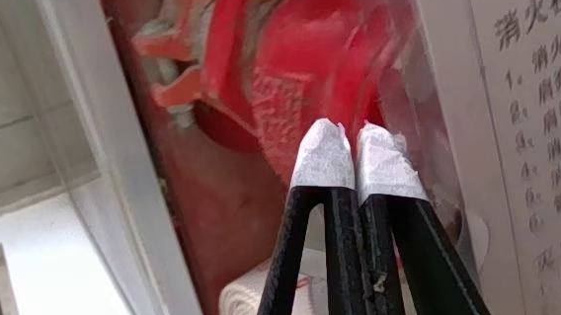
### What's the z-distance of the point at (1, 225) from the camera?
1.275 metres

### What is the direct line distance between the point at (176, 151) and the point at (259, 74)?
0.173 metres

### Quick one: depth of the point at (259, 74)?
0.227 metres

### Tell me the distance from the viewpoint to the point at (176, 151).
0.388 metres

